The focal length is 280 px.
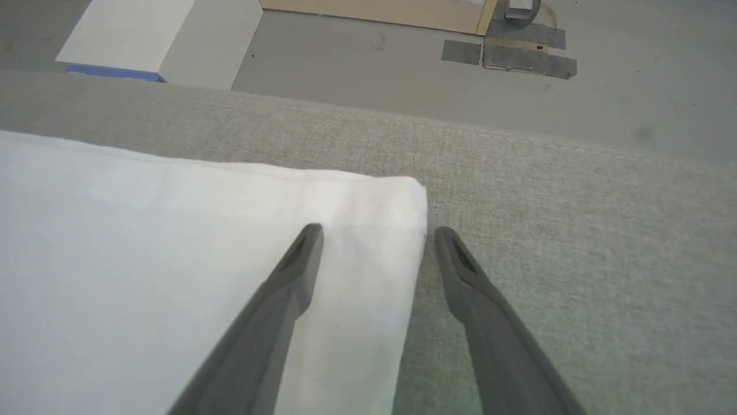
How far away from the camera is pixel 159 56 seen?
0.43 m

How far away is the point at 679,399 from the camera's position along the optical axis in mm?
84

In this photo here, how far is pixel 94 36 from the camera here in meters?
0.46

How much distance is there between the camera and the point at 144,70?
42.6 cm

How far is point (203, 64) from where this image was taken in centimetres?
52.3
